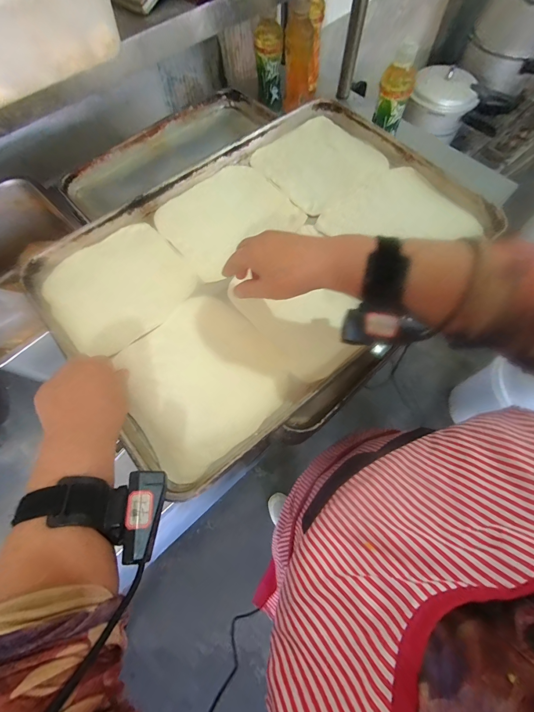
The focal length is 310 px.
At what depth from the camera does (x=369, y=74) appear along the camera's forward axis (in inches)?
51.41

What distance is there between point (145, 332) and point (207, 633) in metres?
1.19

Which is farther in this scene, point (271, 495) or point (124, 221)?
point (271, 495)

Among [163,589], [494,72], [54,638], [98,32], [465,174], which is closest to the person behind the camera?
[54,638]

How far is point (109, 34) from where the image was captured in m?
0.42

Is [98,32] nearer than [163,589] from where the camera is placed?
Yes

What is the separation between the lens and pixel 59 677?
0.18m

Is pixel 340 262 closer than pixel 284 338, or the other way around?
pixel 340 262

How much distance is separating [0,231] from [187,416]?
0.61 m

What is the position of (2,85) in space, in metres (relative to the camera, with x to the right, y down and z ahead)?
(-0.334, -0.342, 0.389)

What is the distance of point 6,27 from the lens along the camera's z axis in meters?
0.35

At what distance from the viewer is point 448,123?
1.29m

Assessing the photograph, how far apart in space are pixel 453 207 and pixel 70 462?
61.6 cm

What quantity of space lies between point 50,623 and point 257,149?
635 millimetres

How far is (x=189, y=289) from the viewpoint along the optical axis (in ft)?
1.44

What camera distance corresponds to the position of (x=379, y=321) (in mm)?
289

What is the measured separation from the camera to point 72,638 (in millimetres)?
189

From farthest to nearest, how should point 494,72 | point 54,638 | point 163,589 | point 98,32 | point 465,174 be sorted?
point 494,72 > point 163,589 > point 465,174 > point 98,32 > point 54,638

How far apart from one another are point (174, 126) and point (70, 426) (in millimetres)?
606

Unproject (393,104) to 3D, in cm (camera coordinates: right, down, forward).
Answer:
(27.2, -54.1, 66.2)

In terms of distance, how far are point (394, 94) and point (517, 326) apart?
656mm

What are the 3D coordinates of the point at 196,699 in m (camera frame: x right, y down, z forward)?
(-0.224, 1.098, 0.985)

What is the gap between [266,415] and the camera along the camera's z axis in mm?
370
